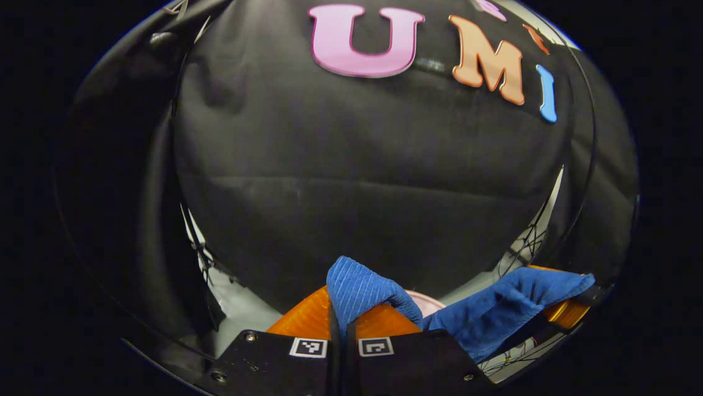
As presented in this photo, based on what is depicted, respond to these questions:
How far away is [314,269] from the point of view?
0.586 m

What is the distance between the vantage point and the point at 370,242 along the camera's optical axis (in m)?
0.564

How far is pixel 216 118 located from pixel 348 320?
51.4cm

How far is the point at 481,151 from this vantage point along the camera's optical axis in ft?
1.531

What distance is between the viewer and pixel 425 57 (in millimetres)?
348

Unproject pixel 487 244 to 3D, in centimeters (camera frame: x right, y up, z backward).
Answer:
(52.6, -20.4, -61.9)

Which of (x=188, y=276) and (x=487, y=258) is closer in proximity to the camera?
(x=188, y=276)

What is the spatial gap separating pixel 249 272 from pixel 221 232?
0.191 meters

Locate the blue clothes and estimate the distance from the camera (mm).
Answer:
(363, 288), 112 mm

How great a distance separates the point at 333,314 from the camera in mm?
96

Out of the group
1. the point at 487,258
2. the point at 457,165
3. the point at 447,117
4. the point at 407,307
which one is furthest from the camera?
the point at 487,258

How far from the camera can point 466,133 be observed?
44.8cm

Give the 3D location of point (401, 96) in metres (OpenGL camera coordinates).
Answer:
(0.120, 0.270, -0.403)

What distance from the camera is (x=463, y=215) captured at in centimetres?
53.7

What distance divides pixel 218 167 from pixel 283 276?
43.4 centimetres

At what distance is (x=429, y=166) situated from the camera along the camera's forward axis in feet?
1.585

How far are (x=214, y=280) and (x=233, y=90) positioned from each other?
1.108 m

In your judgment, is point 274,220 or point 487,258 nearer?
point 274,220
